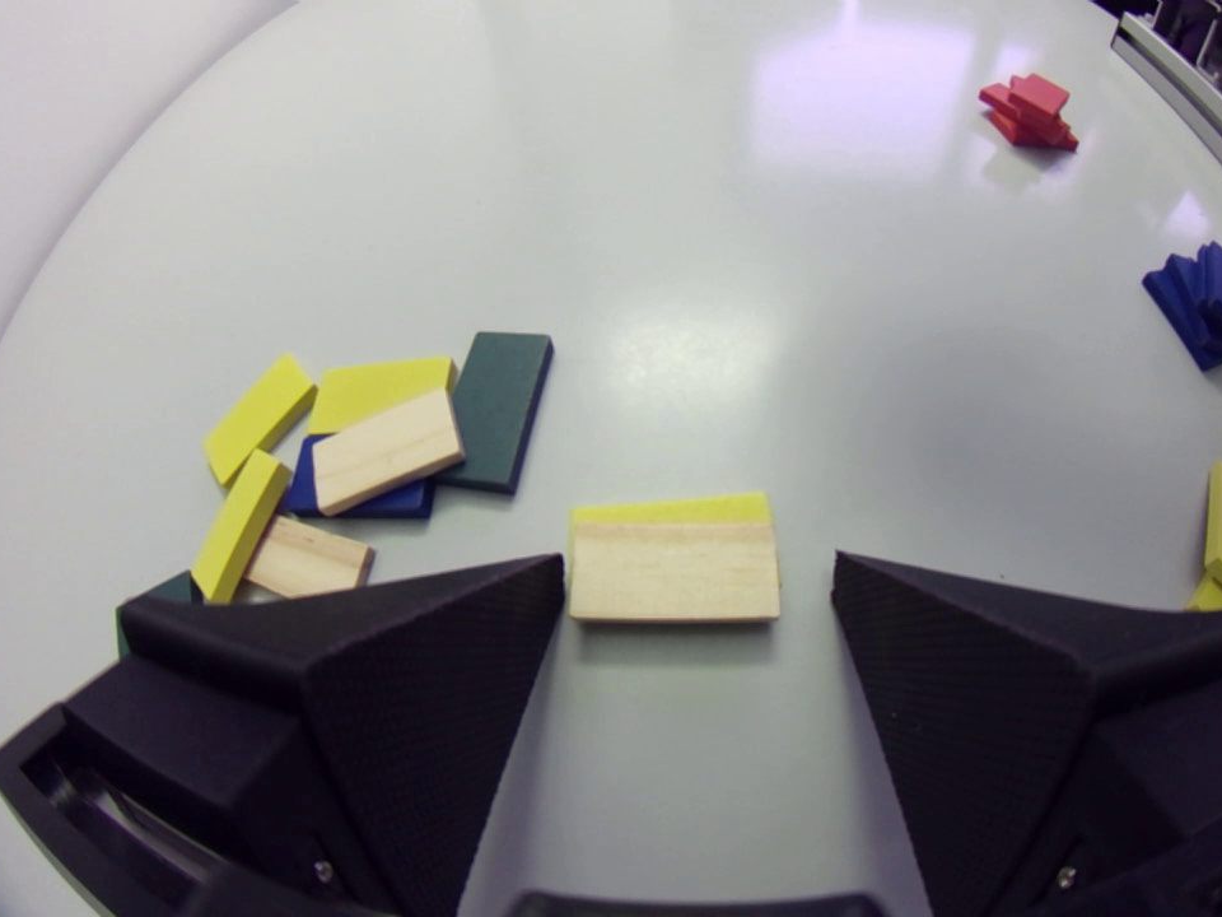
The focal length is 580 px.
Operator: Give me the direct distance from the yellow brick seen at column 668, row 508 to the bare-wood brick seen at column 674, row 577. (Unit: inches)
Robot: 0.6 inches
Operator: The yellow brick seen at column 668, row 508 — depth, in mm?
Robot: 123 millimeters
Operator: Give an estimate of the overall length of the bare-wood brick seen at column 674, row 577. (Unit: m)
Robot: 0.041 meters
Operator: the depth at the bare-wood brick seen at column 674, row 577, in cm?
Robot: 11.3 centimeters
